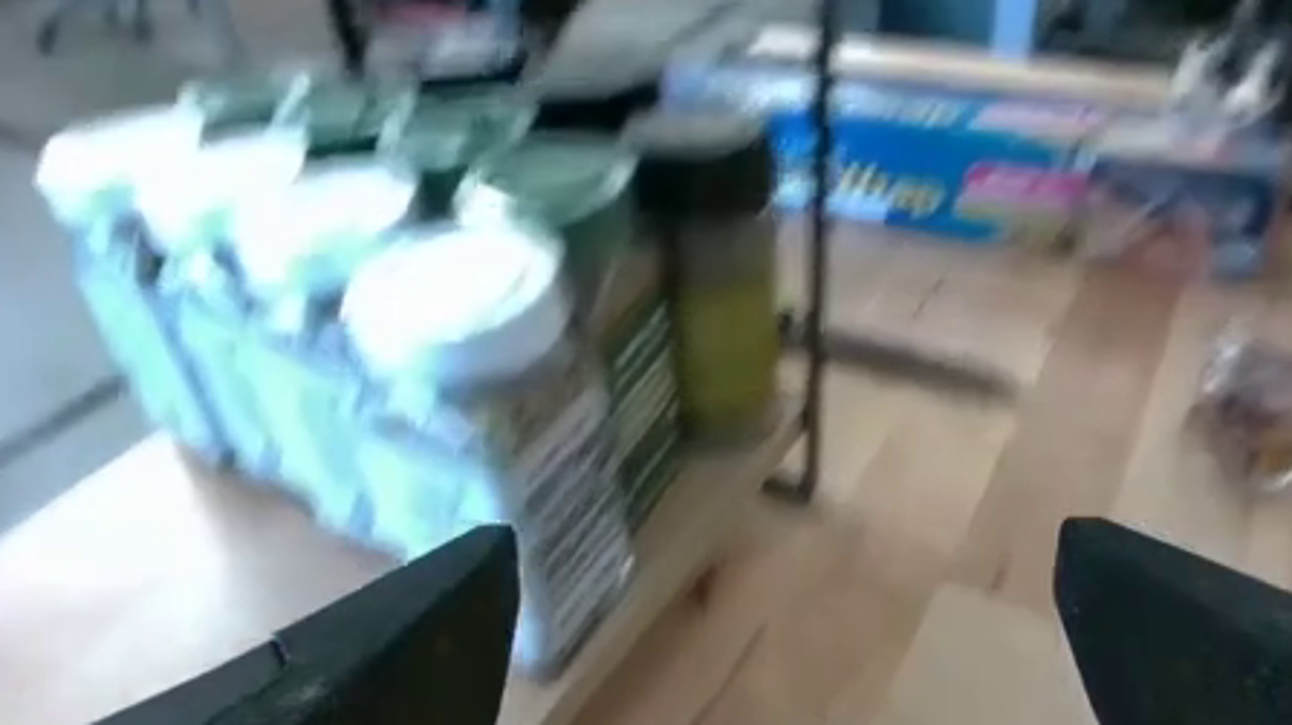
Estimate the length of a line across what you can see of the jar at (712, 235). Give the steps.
Physical size ≈ 9.6 cm
Opposite edges: (695, 114), (741, 437)
Size in pixels = √((741 − 695)² + (437 − 114)²) = 326 px
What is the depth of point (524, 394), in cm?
20.5
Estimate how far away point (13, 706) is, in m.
0.246
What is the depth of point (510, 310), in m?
0.189
